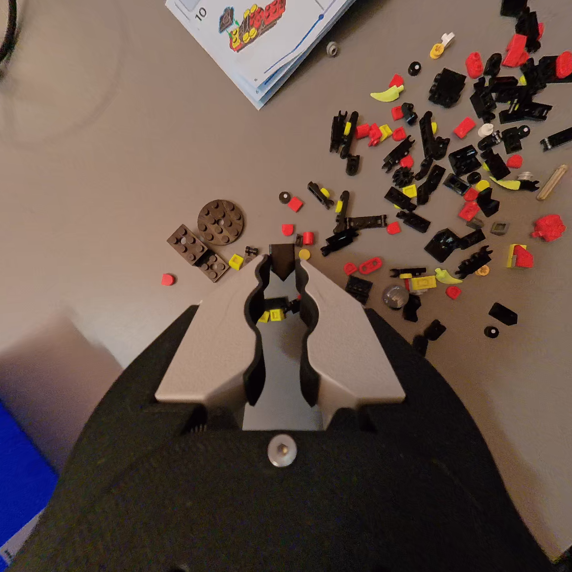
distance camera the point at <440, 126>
16.9 cm.

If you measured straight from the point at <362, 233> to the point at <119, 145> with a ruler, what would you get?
18.6 cm.

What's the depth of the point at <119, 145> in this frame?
17.6 cm.

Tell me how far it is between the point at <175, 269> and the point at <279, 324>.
8.4 cm.

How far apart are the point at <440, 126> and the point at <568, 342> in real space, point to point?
17.3 cm.

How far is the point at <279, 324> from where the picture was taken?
17.3 cm.

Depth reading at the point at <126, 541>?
3.9 cm.

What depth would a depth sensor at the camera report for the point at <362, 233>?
17.1 cm.

